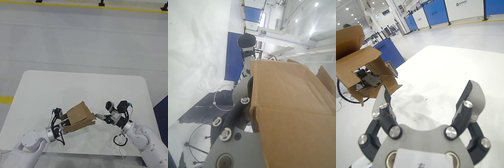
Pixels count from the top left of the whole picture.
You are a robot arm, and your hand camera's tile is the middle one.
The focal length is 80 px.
(1) As seen in the photo, which lies farther from the camera: the spot at [237, 18] or the spot at [327, 41]?
Solution: The spot at [327, 41].
(2) Judging by depth only, is the spot at [197, 44] nearer to the viewer than the spot at [187, 57]? Yes or no?
Solution: No.
(3) Which of the spot at [205, 145] and the spot at [179, 95] is at the greater distance from the camera?
Solution: The spot at [205, 145].
(4) How far off is the spot at [242, 52] from whoever took this picture?
Solution: 0.257 m.
